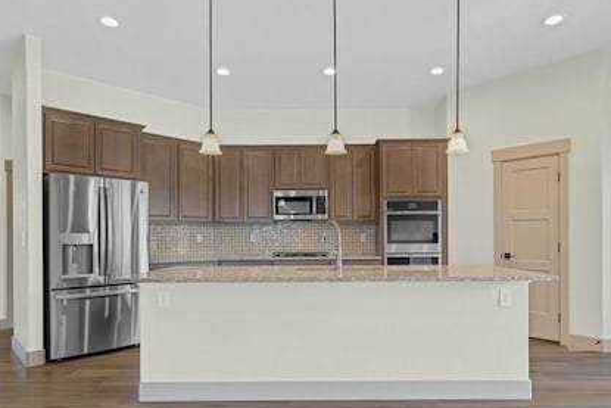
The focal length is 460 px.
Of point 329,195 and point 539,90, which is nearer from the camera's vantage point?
point 539,90

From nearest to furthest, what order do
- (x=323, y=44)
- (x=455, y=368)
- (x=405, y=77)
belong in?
(x=455, y=368), (x=323, y=44), (x=405, y=77)

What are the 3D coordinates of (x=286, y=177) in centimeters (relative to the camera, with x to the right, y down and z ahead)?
(-24, -34, 606)

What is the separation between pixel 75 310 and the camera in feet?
14.5

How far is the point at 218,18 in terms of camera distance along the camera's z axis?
12.7ft

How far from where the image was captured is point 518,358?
311 cm

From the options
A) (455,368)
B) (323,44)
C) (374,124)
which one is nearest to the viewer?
(455,368)

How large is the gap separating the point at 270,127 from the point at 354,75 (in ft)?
5.49

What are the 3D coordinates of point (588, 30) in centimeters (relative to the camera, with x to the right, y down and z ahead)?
(248, -151, 400)

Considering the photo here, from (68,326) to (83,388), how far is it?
3.29 ft

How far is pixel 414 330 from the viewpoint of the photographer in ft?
10.4

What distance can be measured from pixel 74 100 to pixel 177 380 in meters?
3.45

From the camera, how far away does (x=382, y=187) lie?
5604 millimetres

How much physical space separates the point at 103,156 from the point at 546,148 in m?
4.61

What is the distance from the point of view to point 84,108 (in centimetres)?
528

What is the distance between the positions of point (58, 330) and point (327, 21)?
3.67 meters

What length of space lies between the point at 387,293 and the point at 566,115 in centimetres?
299

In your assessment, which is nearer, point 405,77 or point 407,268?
point 407,268

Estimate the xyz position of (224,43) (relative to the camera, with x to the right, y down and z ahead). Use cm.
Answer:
(-73, -146, 437)

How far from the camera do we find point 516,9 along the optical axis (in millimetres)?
3633

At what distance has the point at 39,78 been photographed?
14.4ft

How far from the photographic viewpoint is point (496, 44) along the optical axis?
4301 mm

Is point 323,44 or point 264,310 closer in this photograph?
point 264,310
